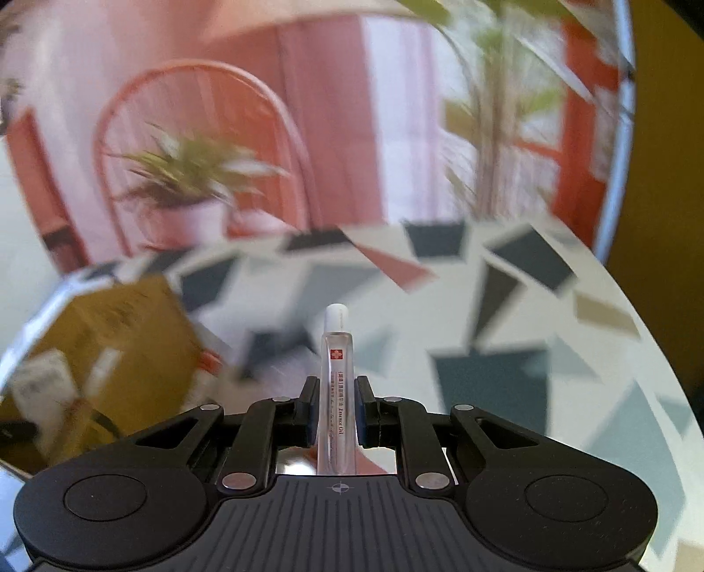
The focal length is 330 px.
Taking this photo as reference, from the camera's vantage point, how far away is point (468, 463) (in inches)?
2.70

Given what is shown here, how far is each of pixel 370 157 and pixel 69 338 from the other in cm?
46.0

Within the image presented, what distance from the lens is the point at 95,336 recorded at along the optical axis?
305mm

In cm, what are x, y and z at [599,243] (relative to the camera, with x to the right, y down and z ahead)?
(46.0, -11.5, 43.9)

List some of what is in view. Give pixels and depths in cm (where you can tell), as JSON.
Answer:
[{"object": "potted plant", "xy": [188, 193], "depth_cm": 50.2}, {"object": "slim clear vial", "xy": [336, 387]}]

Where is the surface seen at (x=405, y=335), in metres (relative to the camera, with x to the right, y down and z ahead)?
(0.064, 0.027, 0.317)

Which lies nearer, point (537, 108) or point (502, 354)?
point (502, 354)

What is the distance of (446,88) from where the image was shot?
0.361 meters

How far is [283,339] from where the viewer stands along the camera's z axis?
33.6cm

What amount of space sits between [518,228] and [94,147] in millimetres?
761

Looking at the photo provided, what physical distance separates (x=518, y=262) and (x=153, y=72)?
0.606 m

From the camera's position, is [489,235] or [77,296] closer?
[77,296]

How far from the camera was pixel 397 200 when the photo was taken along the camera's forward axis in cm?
49.0

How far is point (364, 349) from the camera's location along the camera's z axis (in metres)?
0.310

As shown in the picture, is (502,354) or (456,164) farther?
(456,164)

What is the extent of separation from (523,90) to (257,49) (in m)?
0.376

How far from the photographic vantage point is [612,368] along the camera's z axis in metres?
0.231

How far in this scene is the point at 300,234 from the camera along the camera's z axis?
0.524m
